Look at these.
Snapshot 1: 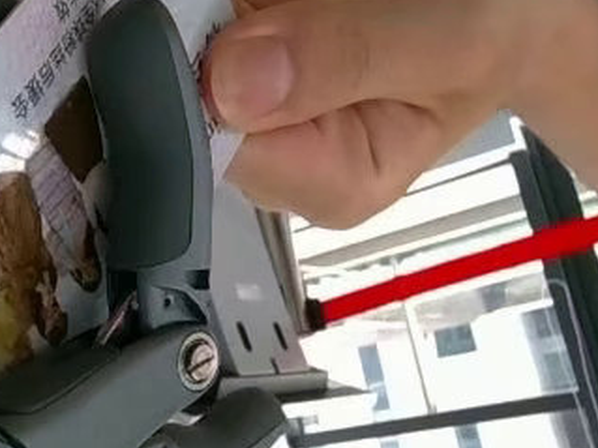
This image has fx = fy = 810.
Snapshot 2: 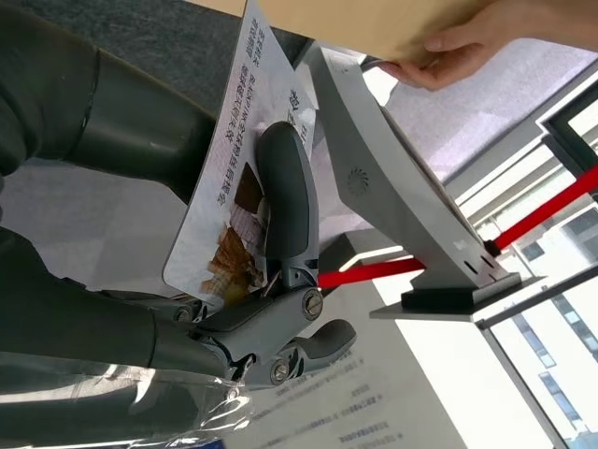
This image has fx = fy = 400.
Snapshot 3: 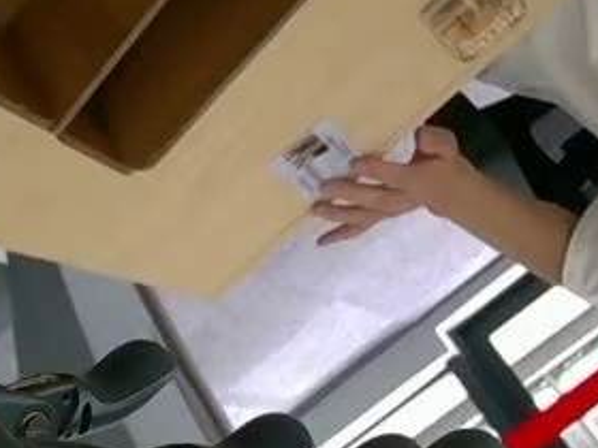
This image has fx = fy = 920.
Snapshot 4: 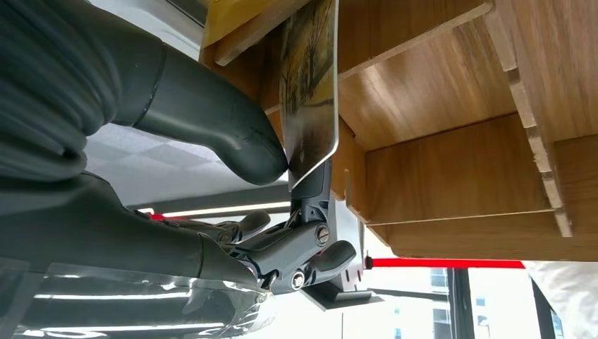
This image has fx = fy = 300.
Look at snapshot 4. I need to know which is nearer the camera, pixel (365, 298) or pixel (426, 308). pixel (365, 298)
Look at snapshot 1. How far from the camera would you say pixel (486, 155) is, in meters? ~3.60 m
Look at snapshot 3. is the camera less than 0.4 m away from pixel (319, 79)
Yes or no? no
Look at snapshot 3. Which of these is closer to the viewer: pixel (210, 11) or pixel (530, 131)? pixel (210, 11)
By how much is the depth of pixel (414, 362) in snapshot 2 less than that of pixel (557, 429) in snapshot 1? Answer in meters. 0.63 m
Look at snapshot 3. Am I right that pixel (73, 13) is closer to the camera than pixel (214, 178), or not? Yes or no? yes
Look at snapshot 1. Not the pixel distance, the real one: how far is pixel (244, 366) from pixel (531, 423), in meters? ~2.77 m
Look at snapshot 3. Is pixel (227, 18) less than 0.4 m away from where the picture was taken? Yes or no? yes
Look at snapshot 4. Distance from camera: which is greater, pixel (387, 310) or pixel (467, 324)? pixel (387, 310)
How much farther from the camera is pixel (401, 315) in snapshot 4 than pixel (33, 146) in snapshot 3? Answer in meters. 3.07 m
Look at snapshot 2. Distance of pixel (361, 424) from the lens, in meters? ~3.26 m
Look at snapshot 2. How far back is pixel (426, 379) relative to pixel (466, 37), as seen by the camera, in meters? ~2.45 m
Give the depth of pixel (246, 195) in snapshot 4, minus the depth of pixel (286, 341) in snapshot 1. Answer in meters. 2.56 m
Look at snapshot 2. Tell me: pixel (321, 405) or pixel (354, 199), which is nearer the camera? pixel (354, 199)
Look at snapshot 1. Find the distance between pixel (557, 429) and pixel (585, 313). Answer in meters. ~0.53 m
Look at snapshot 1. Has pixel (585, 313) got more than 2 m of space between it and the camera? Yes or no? yes
